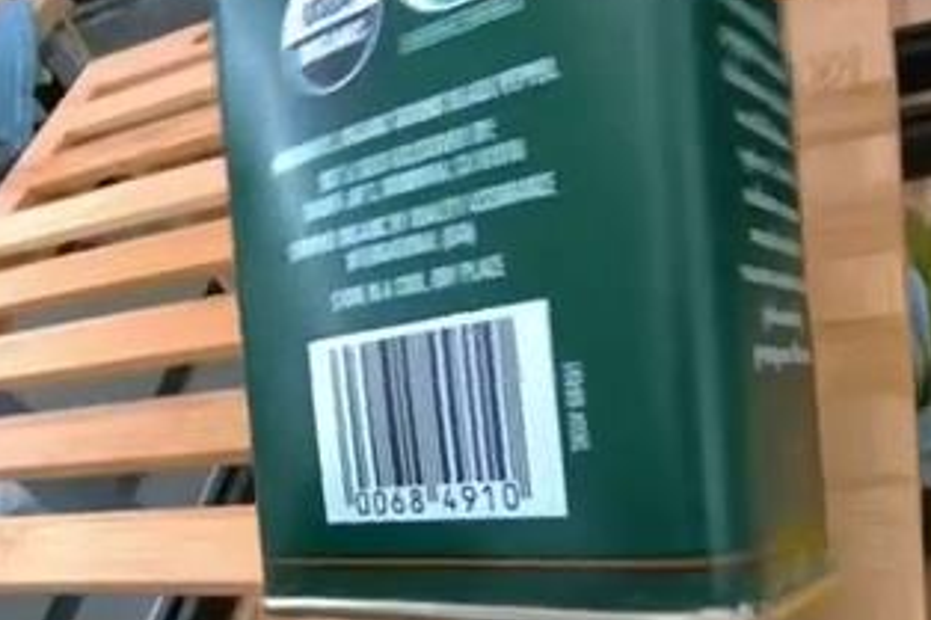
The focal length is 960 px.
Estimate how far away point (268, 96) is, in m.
0.10
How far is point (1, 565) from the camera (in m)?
0.18
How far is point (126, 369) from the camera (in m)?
0.21
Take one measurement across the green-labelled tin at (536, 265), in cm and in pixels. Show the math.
Actual size ≈ 5.8 cm
Edges: (239, 290), (798, 244)
Size in pixels = √((798 - 239)² + (290 - 244)²) = 561 px
